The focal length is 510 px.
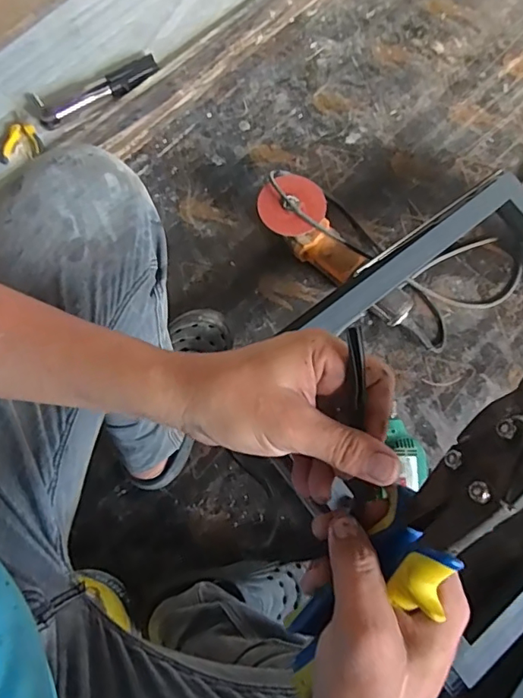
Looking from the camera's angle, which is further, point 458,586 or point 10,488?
point 10,488

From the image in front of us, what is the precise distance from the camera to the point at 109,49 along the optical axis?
3.301 feet

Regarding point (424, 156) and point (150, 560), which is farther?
point (424, 156)

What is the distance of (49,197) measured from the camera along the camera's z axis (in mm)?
359

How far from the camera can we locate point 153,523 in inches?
29.37

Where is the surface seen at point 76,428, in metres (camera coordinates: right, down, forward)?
(-0.154, 0.066, 0.432)

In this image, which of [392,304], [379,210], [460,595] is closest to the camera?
[460,595]

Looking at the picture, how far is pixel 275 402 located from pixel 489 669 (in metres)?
0.595

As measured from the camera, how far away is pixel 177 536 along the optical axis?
73.8cm

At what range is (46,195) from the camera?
1.176 feet

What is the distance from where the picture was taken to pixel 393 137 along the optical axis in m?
0.919

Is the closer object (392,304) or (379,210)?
(392,304)

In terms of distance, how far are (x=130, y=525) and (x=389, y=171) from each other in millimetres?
729

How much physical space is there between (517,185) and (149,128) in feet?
2.102

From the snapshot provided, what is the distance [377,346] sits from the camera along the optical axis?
2.665 feet

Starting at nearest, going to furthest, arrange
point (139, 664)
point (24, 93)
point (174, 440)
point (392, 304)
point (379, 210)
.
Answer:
point (139, 664) → point (174, 440) → point (392, 304) → point (379, 210) → point (24, 93)

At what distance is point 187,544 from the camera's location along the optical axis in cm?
73.2

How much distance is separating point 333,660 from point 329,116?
2.981 ft

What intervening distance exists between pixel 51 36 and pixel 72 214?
0.876 metres

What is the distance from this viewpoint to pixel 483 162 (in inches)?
35.57

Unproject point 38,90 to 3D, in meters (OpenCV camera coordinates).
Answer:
(-0.423, -0.491, 0.970)

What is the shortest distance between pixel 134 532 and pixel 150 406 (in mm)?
542

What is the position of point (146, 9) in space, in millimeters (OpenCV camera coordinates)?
(-233, -690, 1025)
